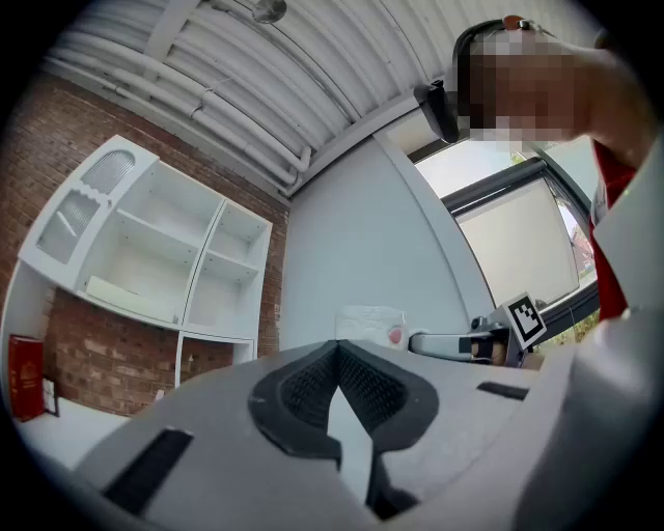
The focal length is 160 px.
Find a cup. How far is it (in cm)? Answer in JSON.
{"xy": [370, 325], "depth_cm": 17.0}
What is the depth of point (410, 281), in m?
0.618
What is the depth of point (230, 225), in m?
0.837
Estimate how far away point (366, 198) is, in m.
0.953
